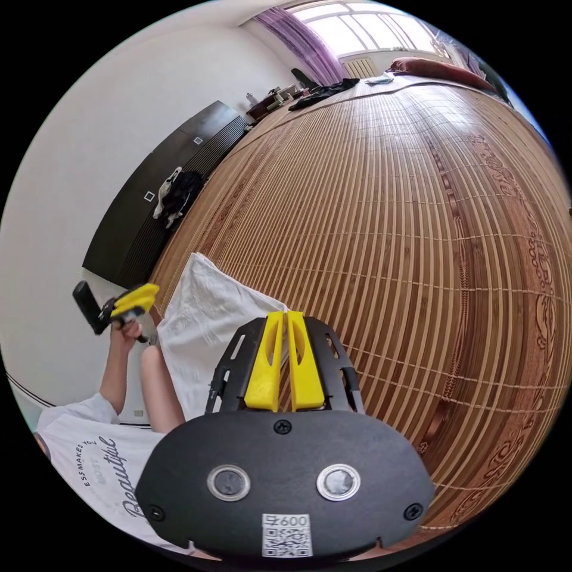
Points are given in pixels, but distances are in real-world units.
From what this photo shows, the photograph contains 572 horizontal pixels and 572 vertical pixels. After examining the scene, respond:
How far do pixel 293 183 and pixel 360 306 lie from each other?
14.73 inches

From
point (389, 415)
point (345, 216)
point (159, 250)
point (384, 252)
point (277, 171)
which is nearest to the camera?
point (389, 415)

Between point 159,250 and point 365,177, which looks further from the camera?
point 159,250

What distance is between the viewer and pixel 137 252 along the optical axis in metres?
1.100

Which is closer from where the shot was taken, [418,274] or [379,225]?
[418,274]

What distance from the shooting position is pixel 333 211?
28.0 centimetres

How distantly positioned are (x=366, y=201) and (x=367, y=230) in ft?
0.221

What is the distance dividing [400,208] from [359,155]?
21.6 cm

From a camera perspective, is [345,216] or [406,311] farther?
[345,216]

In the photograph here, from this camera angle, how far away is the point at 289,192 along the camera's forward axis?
0.388 metres

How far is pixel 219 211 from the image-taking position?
614 millimetres

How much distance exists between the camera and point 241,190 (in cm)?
56.8

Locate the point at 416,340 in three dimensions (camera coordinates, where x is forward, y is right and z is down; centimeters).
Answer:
(14.9, 14.3, 5.1)

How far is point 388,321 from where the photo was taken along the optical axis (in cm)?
17.5

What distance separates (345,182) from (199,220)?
2.399 feet

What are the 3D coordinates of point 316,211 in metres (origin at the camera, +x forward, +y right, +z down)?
(0.308, 0.059, -0.163)

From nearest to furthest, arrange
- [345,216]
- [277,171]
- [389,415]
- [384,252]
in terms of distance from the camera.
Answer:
[389,415], [384,252], [345,216], [277,171]

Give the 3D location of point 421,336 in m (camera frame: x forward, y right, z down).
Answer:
(0.147, 0.149, 0.047)

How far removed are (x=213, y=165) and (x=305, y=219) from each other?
184.6 centimetres

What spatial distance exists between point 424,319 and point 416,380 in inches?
2.69

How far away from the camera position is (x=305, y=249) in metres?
0.289

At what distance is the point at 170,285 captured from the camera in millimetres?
673

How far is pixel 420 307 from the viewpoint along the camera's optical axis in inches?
6.17
